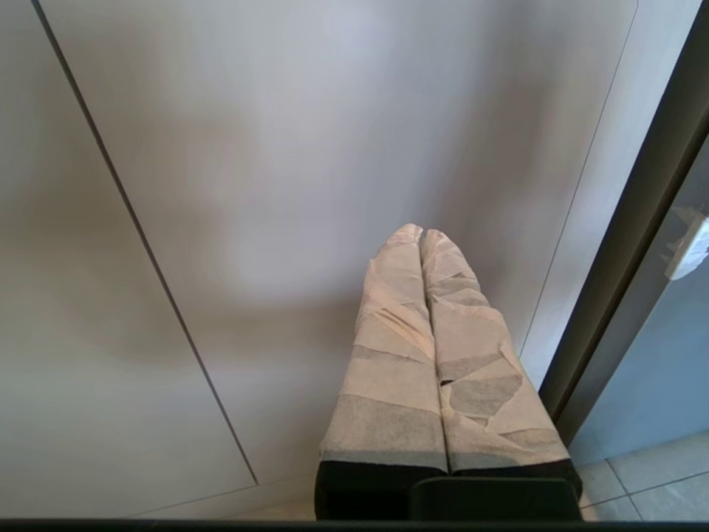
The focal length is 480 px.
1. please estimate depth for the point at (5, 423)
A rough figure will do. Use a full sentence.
The camera's distance to the point at (5, 423) comes out to 583 millimetres.
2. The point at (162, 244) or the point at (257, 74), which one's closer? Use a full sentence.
Of the point at (257, 74) and the point at (162, 244), nearest the camera position is the point at (257, 74).
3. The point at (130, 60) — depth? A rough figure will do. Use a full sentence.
The distance from the camera to the point at (130, 60) is 347 millimetres.
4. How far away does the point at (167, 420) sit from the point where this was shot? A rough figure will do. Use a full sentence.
The z-distance from the camera to the point at (167, 420) is 658 millimetres.
